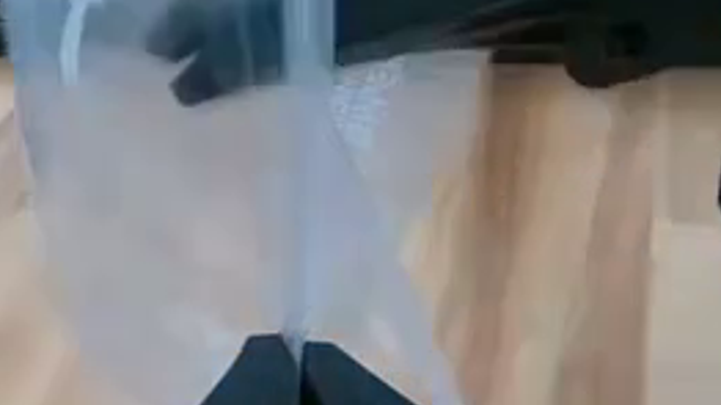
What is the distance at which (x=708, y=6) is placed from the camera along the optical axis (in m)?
0.12

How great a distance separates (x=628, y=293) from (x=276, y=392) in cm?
28.6

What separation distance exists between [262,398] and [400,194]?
322 mm

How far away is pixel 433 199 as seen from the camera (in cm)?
40.0

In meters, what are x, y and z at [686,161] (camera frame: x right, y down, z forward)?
(0.134, -0.017, 0.399)

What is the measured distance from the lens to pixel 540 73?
45.5 cm

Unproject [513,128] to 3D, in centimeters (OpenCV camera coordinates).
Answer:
(6.8, -3.4, 42.7)

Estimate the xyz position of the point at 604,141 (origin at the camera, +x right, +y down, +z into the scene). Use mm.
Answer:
(104, -26, 414)

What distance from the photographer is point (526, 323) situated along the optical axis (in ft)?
1.14

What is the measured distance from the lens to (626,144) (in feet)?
1.35

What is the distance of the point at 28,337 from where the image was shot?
1.202ft

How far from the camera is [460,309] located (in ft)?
1.16

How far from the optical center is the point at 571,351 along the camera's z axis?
336 millimetres

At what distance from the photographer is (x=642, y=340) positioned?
336 millimetres

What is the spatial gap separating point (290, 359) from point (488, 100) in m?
0.36
